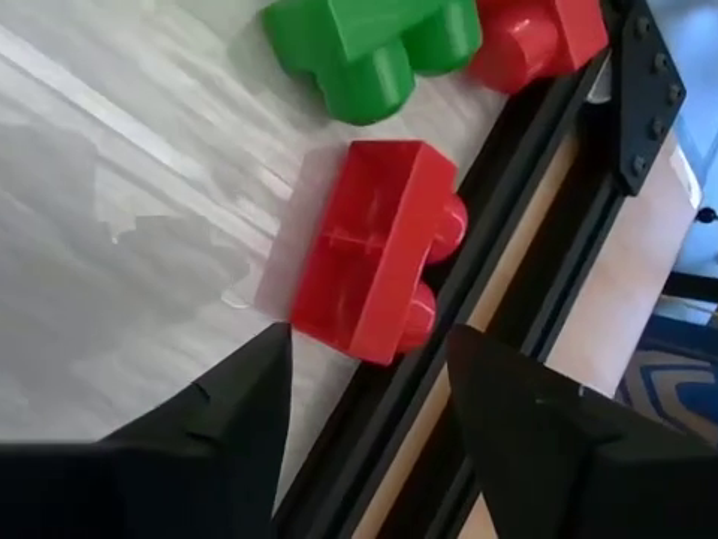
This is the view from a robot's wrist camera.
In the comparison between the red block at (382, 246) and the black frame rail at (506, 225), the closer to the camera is the red block.
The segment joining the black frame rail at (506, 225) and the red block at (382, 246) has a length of 2.9 inches.
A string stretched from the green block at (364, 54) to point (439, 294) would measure 3.5 inches.
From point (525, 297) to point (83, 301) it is 7.0 inches.
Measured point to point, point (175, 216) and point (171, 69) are 1.6 inches apart.
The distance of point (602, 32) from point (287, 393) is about 6.8 inches.
